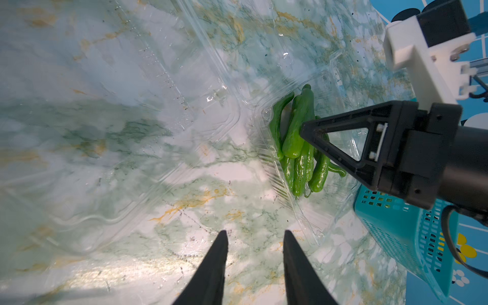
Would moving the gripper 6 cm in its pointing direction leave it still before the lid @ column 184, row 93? yes
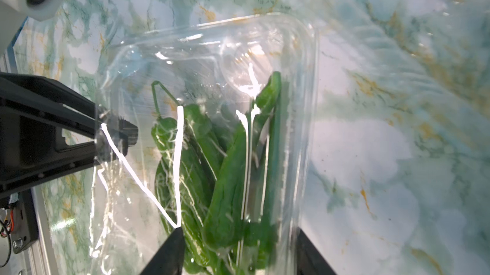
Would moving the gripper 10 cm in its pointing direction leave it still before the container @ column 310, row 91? no
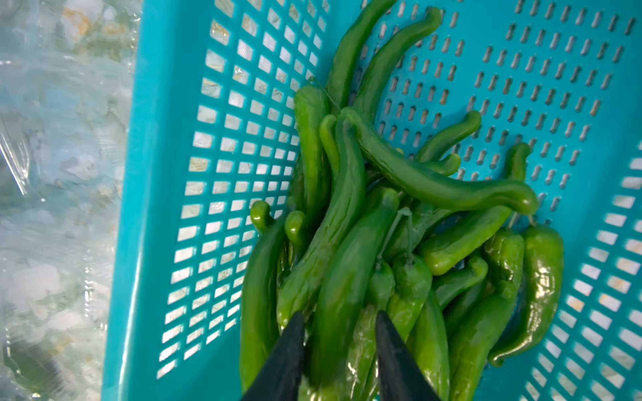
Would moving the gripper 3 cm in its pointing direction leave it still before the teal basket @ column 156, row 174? no
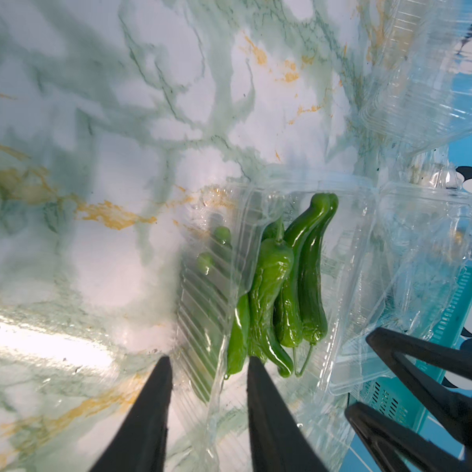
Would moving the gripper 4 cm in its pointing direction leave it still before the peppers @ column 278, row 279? yes
